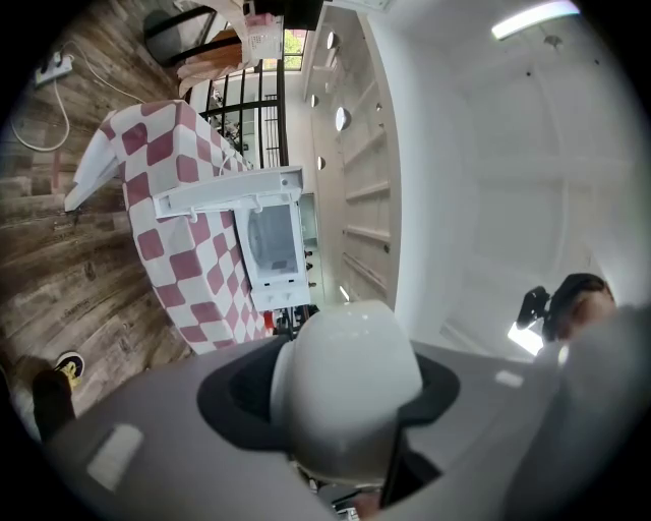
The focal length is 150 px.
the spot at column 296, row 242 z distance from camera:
2 feet
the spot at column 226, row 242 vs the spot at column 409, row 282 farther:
the spot at column 409, row 282
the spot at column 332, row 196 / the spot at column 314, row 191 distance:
2 feet
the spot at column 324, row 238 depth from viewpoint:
19 feet
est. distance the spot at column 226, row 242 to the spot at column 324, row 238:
17 feet
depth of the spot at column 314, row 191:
17 feet
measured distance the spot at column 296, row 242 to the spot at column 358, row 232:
15 feet
